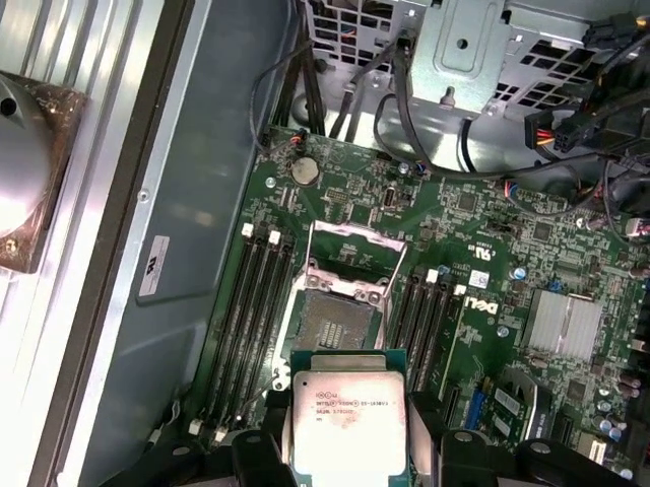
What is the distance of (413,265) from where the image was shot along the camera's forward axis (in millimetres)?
298

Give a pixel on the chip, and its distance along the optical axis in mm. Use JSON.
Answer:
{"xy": [347, 415], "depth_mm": 146}

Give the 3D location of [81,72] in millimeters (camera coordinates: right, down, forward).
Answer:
(-212, -154, 345)

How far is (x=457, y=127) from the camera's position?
1.031 ft

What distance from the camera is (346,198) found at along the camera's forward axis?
0.993 feet

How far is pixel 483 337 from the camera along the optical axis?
293 millimetres

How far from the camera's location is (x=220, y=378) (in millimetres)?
300

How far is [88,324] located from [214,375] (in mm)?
160

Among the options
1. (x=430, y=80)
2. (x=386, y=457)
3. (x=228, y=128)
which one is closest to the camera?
(x=386, y=457)

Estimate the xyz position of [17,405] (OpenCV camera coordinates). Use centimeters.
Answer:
(-25.9, 13.2, 33.5)

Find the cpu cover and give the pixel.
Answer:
(355, 232)

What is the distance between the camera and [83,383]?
15.4 cm

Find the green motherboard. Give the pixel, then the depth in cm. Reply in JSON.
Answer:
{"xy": [478, 334], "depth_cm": 29.4}

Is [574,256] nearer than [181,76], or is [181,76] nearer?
[181,76]

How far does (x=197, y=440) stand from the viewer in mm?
303

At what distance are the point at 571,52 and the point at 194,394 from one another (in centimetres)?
33.6

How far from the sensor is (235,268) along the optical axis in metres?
0.304

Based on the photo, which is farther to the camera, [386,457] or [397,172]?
[397,172]

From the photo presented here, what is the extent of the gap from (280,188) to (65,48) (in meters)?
0.237

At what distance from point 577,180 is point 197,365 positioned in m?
0.314
